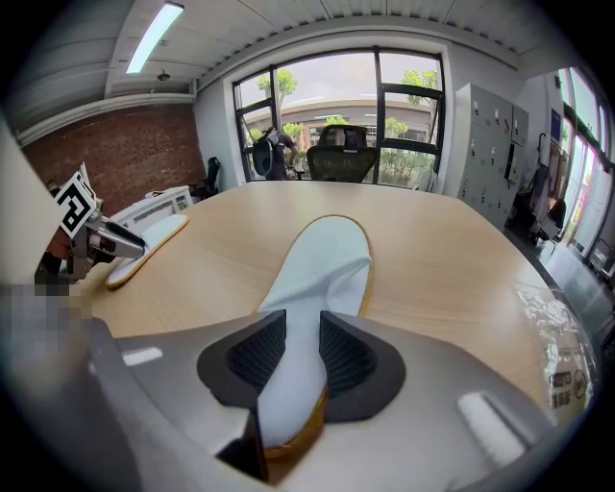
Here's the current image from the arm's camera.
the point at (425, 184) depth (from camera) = 5.0 feet
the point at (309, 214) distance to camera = 1.0 feet
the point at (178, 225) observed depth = 1.0 feet
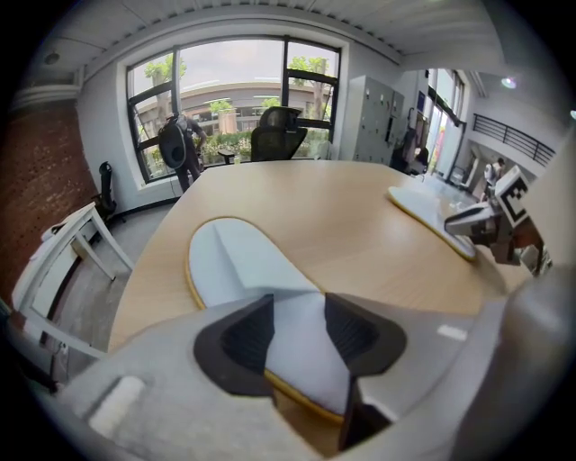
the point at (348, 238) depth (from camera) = 0.6 feet
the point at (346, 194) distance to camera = 1.0 feet
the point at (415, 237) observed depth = 0.6 feet
